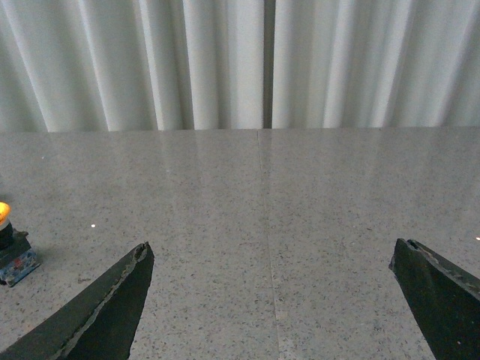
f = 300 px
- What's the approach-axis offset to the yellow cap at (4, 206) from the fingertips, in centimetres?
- Approx. 15.4 cm
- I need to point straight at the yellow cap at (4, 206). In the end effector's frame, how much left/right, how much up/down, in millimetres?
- Left 231 mm, then down 89 mm
